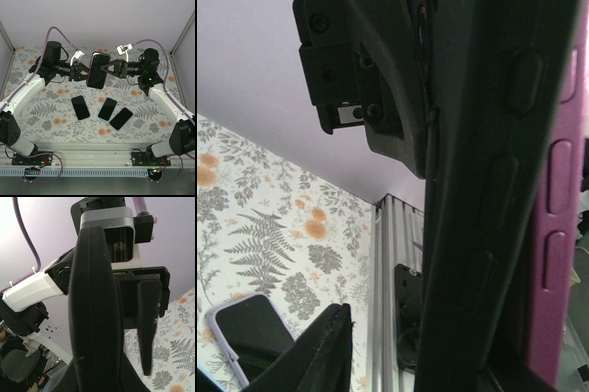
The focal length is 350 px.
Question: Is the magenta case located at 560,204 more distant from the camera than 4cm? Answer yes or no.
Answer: yes

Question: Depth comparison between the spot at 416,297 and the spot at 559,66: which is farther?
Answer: the spot at 416,297

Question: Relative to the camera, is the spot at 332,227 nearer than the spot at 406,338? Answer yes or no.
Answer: no

